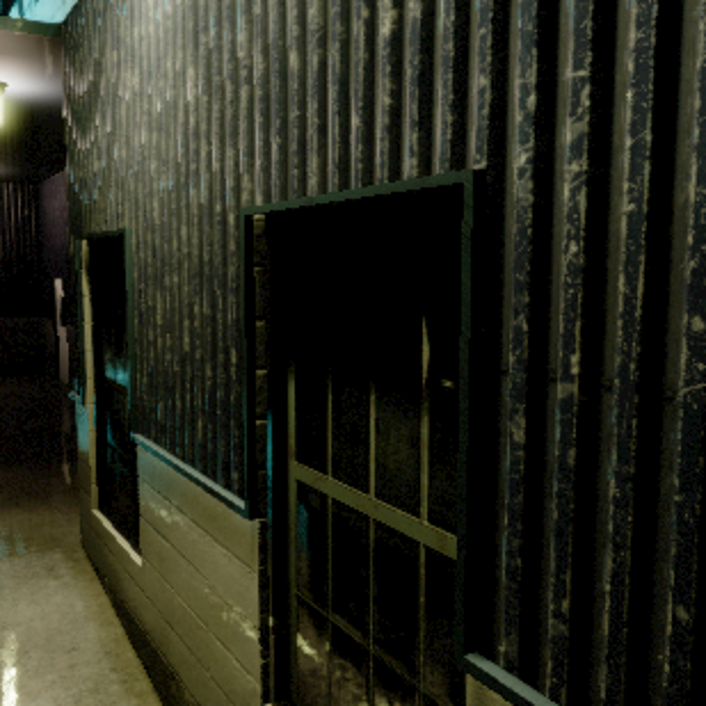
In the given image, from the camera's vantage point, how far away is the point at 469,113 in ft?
7.32

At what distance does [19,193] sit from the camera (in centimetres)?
1766

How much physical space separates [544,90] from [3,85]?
8.04m

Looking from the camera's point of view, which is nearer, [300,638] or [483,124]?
[483,124]

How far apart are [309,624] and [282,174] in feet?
7.04

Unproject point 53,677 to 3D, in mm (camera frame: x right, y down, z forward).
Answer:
(-2255, 2429, 5269)

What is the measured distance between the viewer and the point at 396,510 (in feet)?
9.58

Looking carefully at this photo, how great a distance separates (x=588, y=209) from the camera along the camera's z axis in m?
1.91

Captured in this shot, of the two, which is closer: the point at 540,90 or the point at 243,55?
the point at 540,90

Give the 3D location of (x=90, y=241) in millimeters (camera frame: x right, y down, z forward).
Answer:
(-2359, -996, 6287)

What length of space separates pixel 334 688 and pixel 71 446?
8683mm

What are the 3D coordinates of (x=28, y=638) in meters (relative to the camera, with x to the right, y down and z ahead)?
(-2.63, 2.30, 5.64)

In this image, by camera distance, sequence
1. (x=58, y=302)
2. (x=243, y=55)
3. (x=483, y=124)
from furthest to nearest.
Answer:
1. (x=58, y=302)
2. (x=243, y=55)
3. (x=483, y=124)

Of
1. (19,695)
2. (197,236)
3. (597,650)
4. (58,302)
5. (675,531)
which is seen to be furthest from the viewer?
(58,302)

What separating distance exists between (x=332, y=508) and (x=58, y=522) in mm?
5507

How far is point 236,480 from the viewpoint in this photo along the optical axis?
3.82m

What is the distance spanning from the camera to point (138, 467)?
5.30 meters

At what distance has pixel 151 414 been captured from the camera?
4948 mm

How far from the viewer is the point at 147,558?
5.25 m

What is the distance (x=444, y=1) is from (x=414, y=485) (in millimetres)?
1671

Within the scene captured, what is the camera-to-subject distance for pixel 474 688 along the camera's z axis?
2.38 meters

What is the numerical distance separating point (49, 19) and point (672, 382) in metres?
7.15

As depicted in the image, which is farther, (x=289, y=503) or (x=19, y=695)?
(x=19, y=695)
